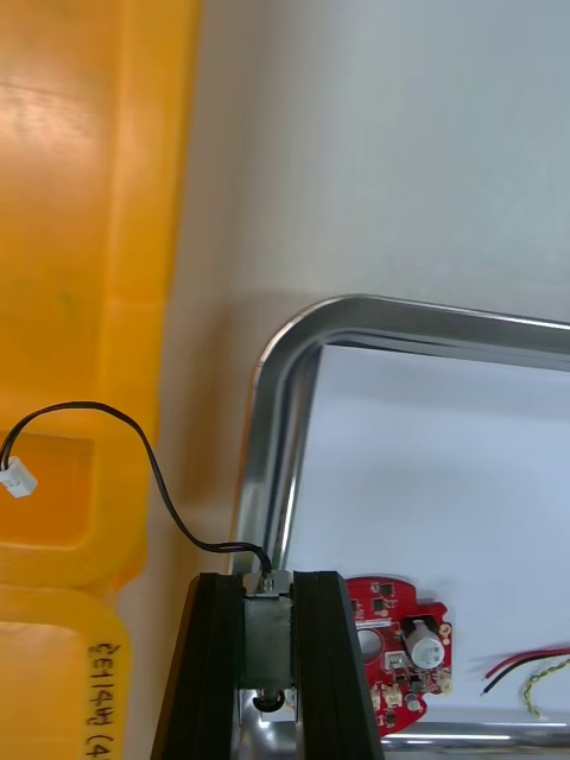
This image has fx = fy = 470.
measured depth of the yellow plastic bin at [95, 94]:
17cm.
